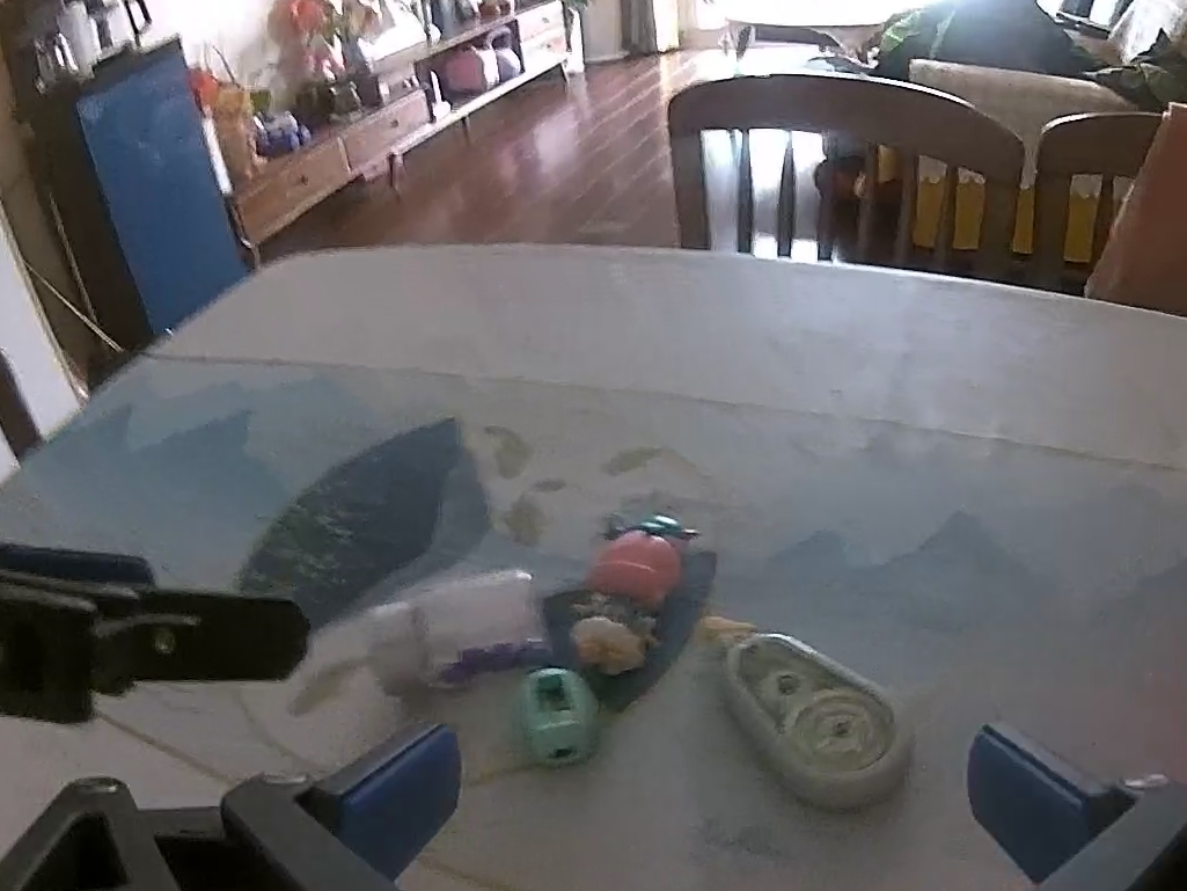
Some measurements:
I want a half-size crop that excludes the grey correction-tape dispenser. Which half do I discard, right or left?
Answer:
Right
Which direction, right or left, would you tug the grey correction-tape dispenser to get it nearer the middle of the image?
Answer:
Left
